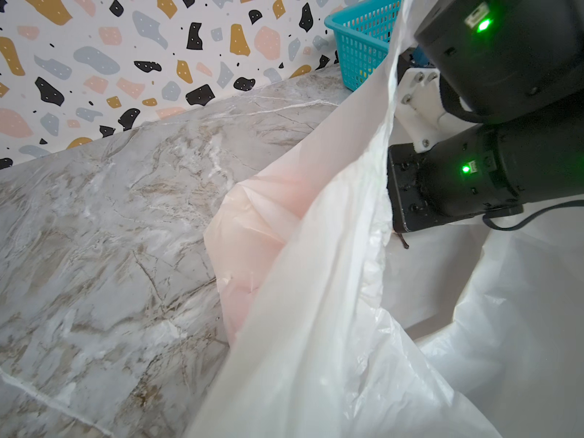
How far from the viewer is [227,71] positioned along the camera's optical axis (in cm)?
53.4

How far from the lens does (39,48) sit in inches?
15.73

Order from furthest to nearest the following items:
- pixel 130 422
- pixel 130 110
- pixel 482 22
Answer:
pixel 130 110, pixel 130 422, pixel 482 22

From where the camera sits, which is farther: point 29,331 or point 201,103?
point 201,103

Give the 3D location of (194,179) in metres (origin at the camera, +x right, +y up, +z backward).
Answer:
(-0.155, 0.058, -0.393)

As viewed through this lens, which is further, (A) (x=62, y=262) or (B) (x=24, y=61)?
(B) (x=24, y=61)

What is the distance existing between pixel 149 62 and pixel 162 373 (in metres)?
0.49

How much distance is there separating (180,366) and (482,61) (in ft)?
0.99

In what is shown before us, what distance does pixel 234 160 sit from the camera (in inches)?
16.22

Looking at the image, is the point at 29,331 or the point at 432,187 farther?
the point at 29,331

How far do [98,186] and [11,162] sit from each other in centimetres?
24.0

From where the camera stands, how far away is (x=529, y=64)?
0.317ft

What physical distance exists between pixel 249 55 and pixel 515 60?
0.54 m

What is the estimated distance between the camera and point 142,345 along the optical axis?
25.2cm

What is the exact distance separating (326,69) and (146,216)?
0.47 meters

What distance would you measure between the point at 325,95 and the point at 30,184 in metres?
0.55

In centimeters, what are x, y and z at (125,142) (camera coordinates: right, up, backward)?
(-31.5, 13.5, -47.0)

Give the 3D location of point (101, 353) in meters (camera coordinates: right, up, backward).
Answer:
(-0.200, -0.132, -0.251)

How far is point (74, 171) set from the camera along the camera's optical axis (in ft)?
1.41

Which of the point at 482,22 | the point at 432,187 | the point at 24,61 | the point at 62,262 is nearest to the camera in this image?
the point at 482,22

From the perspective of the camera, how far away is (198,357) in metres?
0.24

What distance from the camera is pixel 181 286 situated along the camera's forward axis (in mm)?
288

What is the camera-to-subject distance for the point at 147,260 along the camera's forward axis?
12.30 inches
